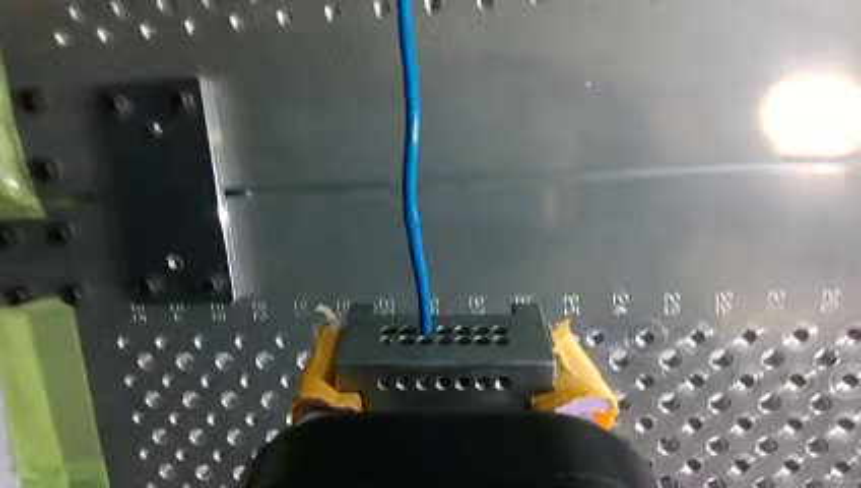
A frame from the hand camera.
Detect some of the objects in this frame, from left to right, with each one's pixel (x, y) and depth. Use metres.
- green tape: [19, 200], 0.282 m
- green tape: [43, 379], 0.306 m
- black metal plate: [167, 194], 0.268 m

